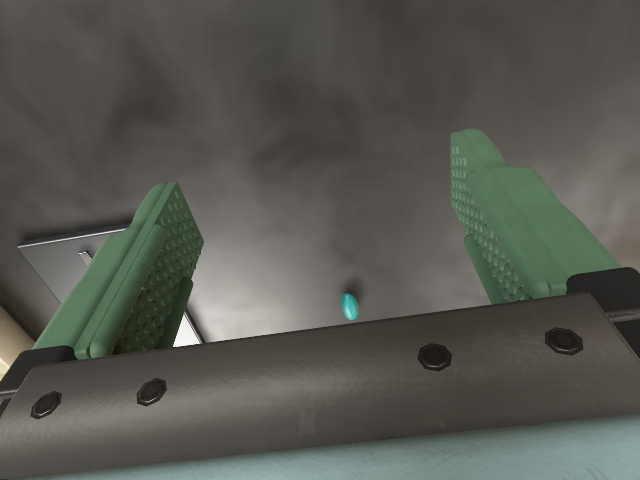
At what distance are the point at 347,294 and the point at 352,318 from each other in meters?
0.020

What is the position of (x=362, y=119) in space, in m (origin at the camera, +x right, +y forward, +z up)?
(0.022, 0.213, 0.061)

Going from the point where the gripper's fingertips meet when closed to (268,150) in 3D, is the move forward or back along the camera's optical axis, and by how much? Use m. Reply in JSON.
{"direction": "forward", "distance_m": 0.070}

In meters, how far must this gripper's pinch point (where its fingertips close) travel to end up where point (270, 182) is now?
0.087

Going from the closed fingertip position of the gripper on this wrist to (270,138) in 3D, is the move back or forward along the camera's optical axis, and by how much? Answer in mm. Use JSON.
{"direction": "forward", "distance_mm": 66}

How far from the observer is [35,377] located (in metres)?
0.072

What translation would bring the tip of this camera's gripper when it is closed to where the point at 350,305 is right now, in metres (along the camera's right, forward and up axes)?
(0.021, 0.126, -0.061)

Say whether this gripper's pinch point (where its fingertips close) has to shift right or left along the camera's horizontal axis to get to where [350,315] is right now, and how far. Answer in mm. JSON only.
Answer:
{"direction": "right", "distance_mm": 22}

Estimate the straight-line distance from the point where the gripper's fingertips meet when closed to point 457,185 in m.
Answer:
0.049

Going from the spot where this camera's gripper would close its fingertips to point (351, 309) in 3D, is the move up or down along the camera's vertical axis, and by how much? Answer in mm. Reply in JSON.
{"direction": "down", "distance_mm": 64}

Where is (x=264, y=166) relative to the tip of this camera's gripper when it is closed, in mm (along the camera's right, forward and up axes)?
(-29, 76, 22)

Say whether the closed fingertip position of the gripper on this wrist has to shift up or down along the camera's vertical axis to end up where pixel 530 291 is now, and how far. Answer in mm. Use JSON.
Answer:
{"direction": "down", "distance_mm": 28}

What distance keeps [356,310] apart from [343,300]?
0.46 inches

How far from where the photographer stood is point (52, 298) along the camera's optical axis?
0.287 meters

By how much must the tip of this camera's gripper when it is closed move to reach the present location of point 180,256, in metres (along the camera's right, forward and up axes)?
(-0.046, -0.010, -0.023)

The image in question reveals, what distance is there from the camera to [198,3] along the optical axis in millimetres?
182

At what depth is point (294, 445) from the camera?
0.054m

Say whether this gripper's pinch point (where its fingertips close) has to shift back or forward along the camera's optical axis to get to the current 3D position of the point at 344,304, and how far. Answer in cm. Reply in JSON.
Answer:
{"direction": "forward", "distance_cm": 12.7}

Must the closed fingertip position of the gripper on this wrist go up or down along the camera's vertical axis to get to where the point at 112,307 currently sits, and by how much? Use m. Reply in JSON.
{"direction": "down", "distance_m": 0.034}
